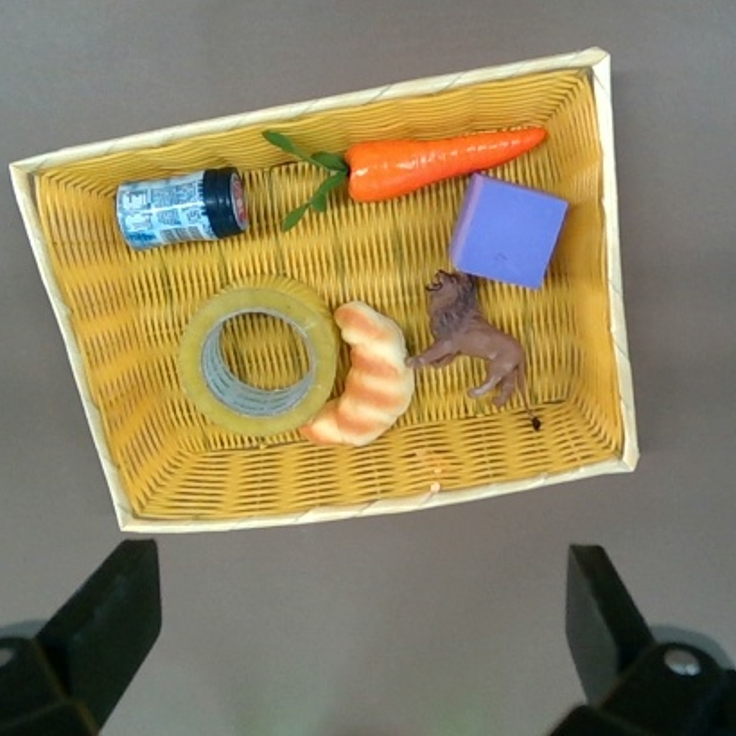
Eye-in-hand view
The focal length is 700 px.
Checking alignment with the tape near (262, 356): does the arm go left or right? left
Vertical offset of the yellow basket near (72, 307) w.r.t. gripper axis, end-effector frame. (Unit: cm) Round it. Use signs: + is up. 2
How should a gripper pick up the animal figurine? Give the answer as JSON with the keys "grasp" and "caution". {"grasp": "close the jaws gently across the middle of the body", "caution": "avoid pulling on the thin tail or legs"}
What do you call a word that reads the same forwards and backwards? A palindrome
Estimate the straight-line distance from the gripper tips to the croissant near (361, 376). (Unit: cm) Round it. 35
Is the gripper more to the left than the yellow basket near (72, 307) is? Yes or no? No.
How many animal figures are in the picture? Just one
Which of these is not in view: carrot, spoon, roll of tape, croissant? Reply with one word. Spoon
